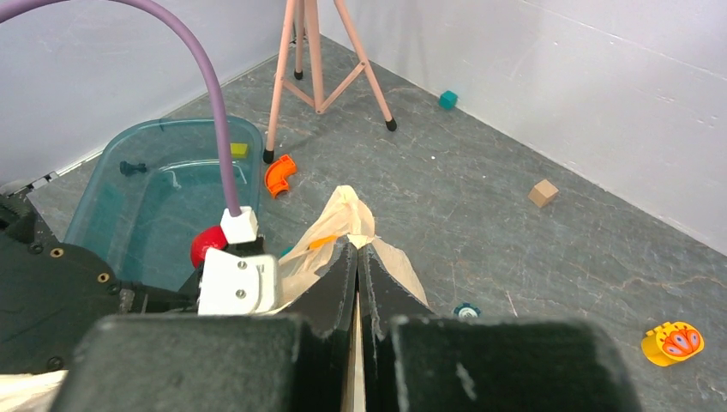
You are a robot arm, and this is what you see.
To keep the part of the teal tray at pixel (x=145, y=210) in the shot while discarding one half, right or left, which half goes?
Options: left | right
right

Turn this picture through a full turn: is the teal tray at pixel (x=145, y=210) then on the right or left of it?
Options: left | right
left

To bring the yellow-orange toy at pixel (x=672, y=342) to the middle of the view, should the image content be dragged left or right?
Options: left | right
left

